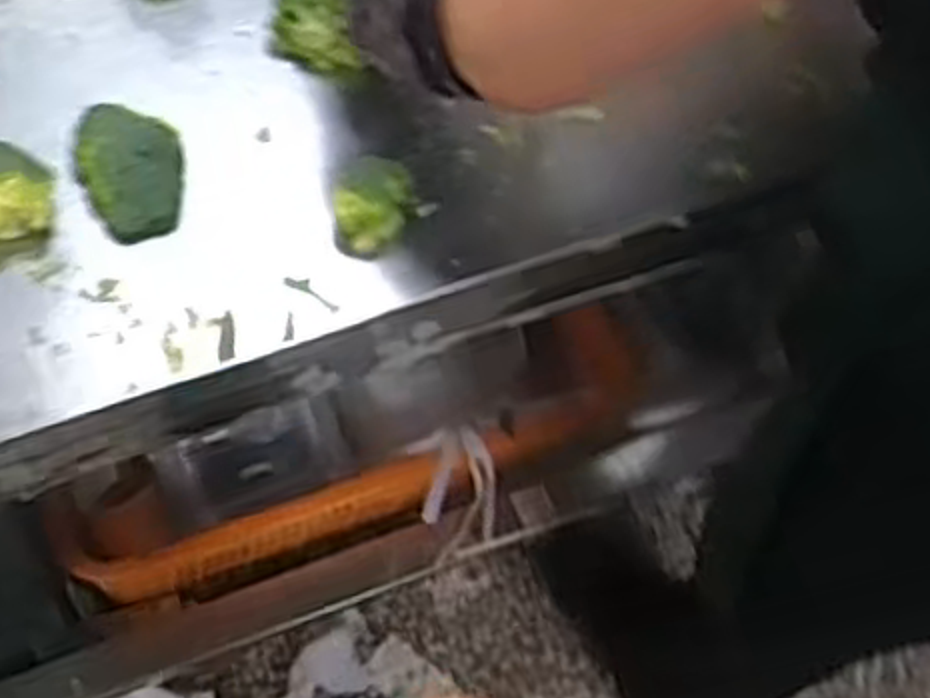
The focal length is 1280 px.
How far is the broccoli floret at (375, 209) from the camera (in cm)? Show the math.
Edges: (375, 157), (375, 259)
Real span ~ 5.4 cm
Span in pixels = 259 - 157 = 102 px
Depth = focal length * real span / span in pixels = 1280 * 5.4 / 102 = 67.8 cm
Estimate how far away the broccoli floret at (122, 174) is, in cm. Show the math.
Edges: (120, 105), (122, 245)
Real span ~ 7.5 cm
Span in pixels = sqrt((122 - 120)**2 + (245 - 105)**2) = 140 px
Depth = focal length * real span / span in pixels = 1280 * 7.5 / 140 = 68.6 cm
